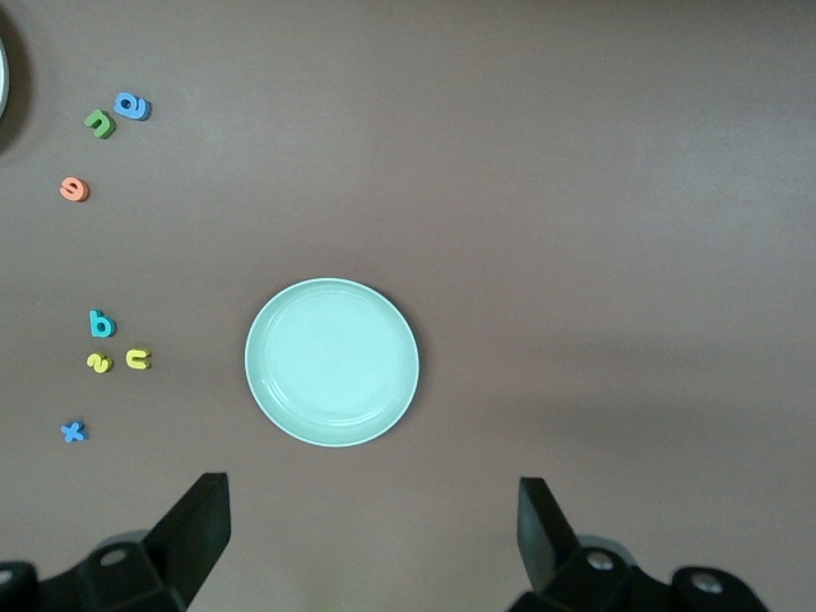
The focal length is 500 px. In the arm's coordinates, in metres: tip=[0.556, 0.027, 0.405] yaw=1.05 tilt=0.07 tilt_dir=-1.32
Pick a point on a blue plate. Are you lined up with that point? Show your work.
Blue plate: at (333, 356)
Going straight down, the gripper lands at: (414, 302)
Offset right in the image: about -0.096 m
Offset up in the image: about -0.062 m
Image right, in the arm's axes = (cos(yaw), sin(yaw)) = (cos(1.05), sin(1.05)) = (0.498, 0.867)
Image up, in the arm's axes = (-sin(yaw), cos(yaw)) = (-0.867, 0.498)
Move = offset right * image right + offset up * image up = -0.096 * (0.498, 0.867) + (-0.062) * (-0.867, 0.498) = (0.006, -0.114) m
Goal = tip + move = (0.556, 0.027) + (0.006, -0.114) = (0.562, -0.087) m
Length of the move = sqrt(0.006^2 + (-0.114)^2) = 0.114 m
Lined up (within 0.02 m)? 0.114 >= 0.02, so no
